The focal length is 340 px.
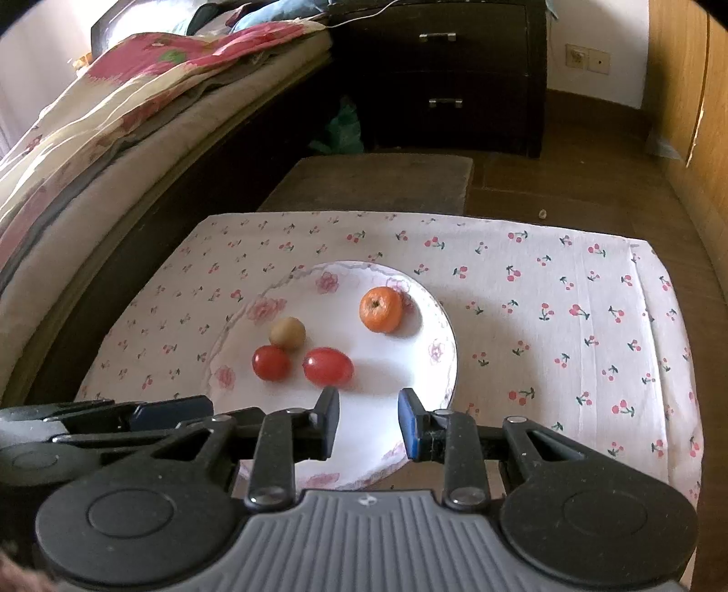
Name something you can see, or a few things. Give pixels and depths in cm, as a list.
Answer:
- tan round fruit (287, 334): 25.6 cm
- bed (114, 137): 31.9 cm
- oval red tomato (328, 365): 22.7 cm
- orange mandarin (381, 308): 24.5 cm
- dark dresser (446, 78): 72.2 cm
- dark stool (373, 182): 42.3 cm

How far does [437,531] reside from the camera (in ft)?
0.156

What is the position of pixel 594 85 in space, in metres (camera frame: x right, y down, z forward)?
(0.825, -0.837, 0.810)

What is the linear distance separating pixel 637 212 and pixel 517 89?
1.503ft

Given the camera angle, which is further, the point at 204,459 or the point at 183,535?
the point at 204,459

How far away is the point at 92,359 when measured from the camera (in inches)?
12.41

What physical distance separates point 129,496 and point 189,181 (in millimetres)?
517

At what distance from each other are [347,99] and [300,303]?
2.659 feet

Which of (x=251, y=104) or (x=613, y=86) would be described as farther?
(x=613, y=86)

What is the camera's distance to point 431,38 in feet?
2.096

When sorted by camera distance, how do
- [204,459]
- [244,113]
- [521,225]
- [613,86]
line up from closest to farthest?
[204,459] < [521,225] < [244,113] < [613,86]

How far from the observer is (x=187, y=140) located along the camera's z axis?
41.0 cm

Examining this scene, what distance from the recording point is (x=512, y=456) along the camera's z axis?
0.244 ft

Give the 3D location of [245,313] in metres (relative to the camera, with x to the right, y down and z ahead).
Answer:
(-0.103, -0.001, 0.274)

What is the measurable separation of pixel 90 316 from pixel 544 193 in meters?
0.966

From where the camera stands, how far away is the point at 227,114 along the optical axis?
1.547ft

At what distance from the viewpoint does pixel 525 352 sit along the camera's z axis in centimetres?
23.4

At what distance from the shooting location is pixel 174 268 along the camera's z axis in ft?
1.265
